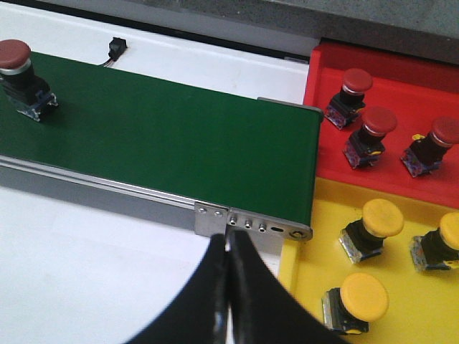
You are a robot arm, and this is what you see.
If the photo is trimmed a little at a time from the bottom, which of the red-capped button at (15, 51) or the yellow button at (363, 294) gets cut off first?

The yellow button.

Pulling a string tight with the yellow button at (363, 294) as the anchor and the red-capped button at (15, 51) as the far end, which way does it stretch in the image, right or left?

Left.

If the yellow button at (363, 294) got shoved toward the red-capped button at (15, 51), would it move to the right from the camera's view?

No.

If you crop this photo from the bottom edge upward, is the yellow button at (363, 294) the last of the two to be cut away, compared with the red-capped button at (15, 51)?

No.

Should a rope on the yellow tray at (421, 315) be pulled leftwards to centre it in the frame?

Yes.

